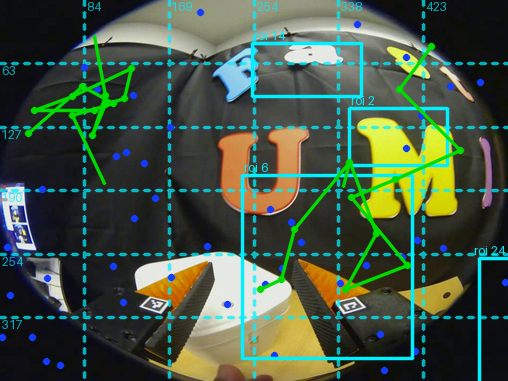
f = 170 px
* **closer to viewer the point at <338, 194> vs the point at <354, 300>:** the point at <354, 300>
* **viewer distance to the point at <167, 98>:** 24 inches
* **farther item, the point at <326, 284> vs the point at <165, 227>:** the point at <165, 227>
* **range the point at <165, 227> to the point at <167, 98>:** 26 inches
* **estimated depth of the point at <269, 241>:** 18 inches
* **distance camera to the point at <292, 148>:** 18 inches
